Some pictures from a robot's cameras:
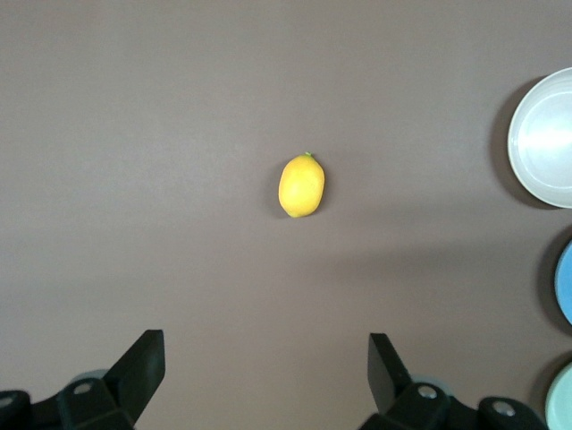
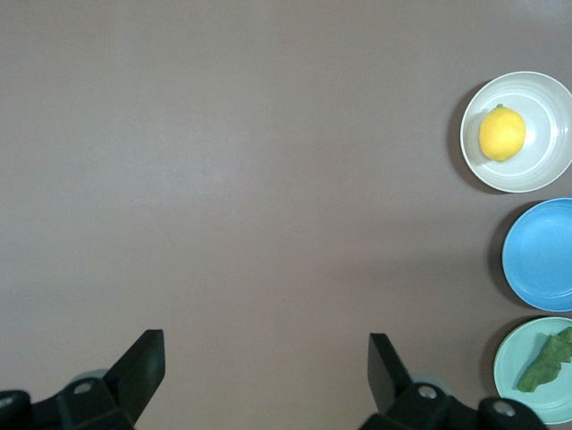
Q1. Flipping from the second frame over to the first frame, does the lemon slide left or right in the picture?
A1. Left.

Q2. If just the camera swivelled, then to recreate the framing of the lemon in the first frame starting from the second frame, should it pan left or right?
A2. Right.

